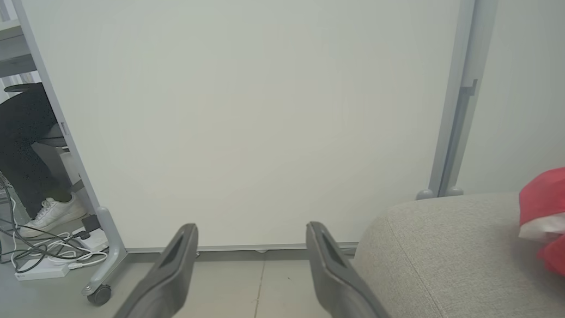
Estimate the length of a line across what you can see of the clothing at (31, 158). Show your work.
Actual span ≈ 42.4 cm
Endpoints: (3, 102), (50, 197)
Apparent span = √((50 - 3)² + (197 - 102)²) = 106 px
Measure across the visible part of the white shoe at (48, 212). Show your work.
Actual span ≈ 12.4 cm
Endpoints: (44, 201), (55, 226)
Apparent span = √((55 - 44)² + (226 - 201)²) = 27 px
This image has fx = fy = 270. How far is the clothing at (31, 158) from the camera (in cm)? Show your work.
Depth = focal length × actual span / apparent span = 270 × 42.4 / 106 = 108.0 cm
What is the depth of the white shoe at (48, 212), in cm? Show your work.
Depth = focal length × actual span / apparent span = 270 × 12.4 / 27 = 124.0 cm
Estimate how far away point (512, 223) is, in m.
0.31
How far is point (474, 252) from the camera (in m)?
0.29
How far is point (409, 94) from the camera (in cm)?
57.9
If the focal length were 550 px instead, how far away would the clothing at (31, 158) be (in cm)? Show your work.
Depth = focal length × actual span / apparent span = 550 × 42.4 / 106 = 220.0 cm
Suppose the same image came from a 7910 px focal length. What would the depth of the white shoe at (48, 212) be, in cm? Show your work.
Depth = focal length × actual span / apparent span = 7910 × 12.4 / 27 = 3632.7 cm
